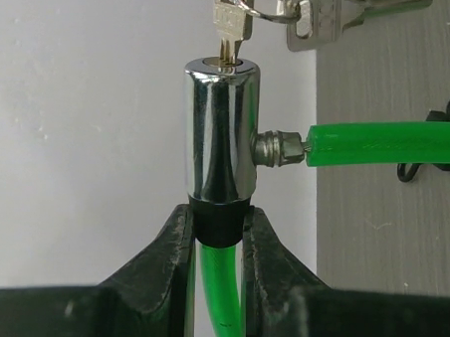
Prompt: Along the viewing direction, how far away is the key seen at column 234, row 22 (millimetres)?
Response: Looks like 113 millimetres.

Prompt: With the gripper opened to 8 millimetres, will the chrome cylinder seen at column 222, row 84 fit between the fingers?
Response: Nope.

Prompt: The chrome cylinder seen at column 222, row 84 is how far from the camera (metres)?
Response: The camera is 0.113 metres from the chrome cylinder seen at column 222, row 84.

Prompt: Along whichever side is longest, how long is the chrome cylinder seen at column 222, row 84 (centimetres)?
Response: Maybe 4.1 centimetres.

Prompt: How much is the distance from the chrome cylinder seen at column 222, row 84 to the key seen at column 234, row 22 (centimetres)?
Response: roughly 1.7 centimetres

